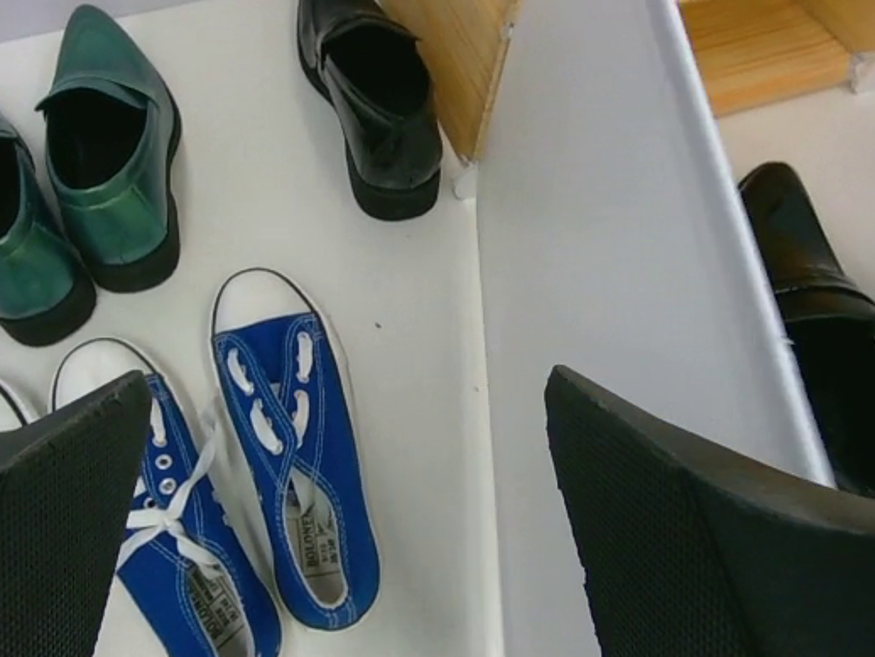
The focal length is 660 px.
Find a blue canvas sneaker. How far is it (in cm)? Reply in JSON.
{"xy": [184, 568], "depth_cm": 37.8}
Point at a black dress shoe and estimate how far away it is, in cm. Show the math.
Pixel: (362, 61)
Endpoints: (331, 102), (423, 64)
Size in pixels = √((423 - 331)² + (102 - 64)²) = 100 px
True size ≈ 8.0 cm
Distance = focal length × true size / size in pixels = 660 × 8.0 / 100 = 52.8 cm
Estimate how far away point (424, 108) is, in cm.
48.7
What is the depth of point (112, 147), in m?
0.55
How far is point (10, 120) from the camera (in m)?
0.61
